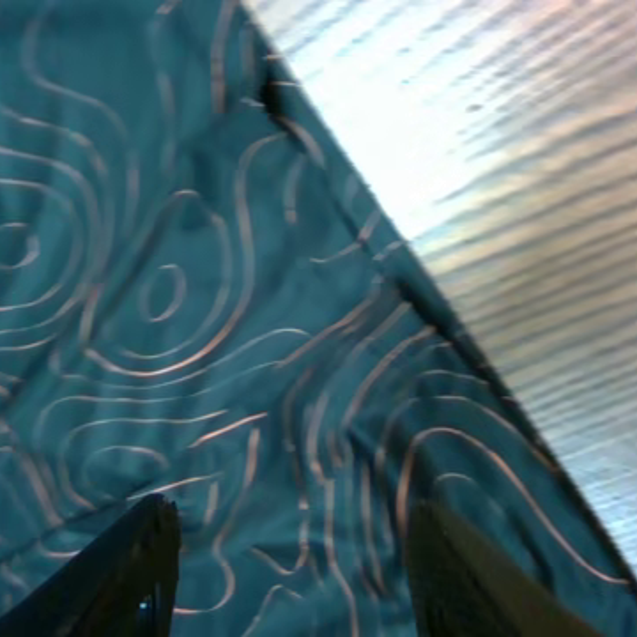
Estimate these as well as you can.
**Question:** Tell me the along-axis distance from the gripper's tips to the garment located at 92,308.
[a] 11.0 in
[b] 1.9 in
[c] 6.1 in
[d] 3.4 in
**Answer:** c

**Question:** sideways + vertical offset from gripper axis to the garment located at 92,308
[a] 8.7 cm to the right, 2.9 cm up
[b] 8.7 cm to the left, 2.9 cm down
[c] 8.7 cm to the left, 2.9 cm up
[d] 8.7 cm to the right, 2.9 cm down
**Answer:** b

